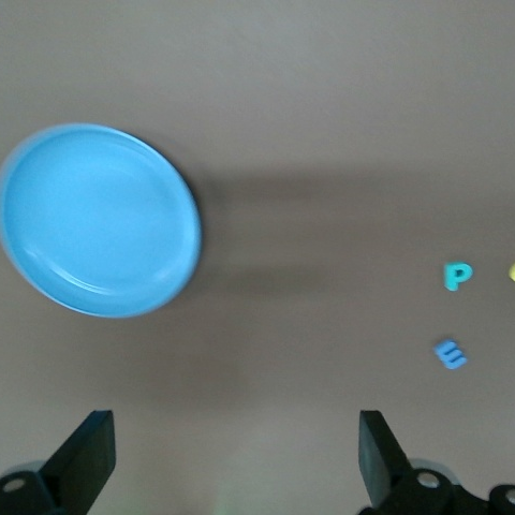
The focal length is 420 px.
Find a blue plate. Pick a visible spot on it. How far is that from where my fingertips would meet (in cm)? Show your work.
Where the fingertips would meet: at (237, 419), depth ≈ 16.4 cm
Blue plate: at (97, 215), depth ≈ 42.8 cm
Forward = object depth - fingertip depth = 42.8 - 16.4 = 26.4 cm
Right of the fingertips ≈ -16.2 cm
Down from the fingertips ≈ -11.1 cm
Straight-line distance = √(forward² + right² + down²) = √(26.4² + (-16.2)² + (-11.1)²) = 32.9 cm
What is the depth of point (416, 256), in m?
0.452
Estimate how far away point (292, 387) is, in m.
0.512
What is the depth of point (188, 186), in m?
0.423
